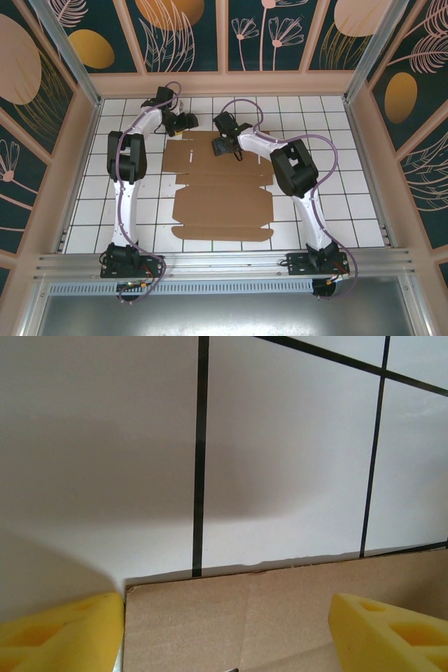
Is the target, the cardboard at <280, 616>, left or right of where the fingers are?
Answer:
My answer: right.
What's the tool-frame vertical offset between the gripper's line and the cardboard at <280, 616>?
Answer:
Should be 33 millimetres down.
